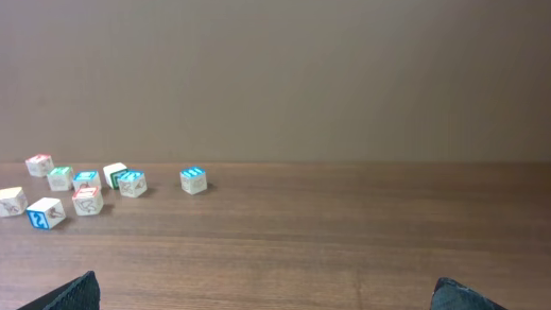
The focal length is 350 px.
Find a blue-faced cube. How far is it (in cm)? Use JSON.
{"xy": [46, 211], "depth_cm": 44.8}
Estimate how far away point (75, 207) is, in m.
0.480
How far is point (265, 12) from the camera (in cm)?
53.1
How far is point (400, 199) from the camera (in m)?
0.504
